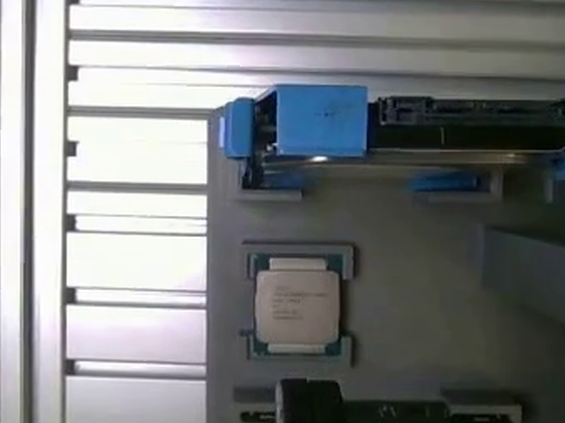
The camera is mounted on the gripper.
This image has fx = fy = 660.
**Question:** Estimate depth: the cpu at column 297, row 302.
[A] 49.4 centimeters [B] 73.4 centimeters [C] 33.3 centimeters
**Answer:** C

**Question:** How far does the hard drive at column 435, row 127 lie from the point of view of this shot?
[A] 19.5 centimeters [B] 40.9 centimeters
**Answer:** A

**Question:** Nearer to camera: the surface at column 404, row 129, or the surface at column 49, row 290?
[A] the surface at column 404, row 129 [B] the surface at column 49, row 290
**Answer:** A

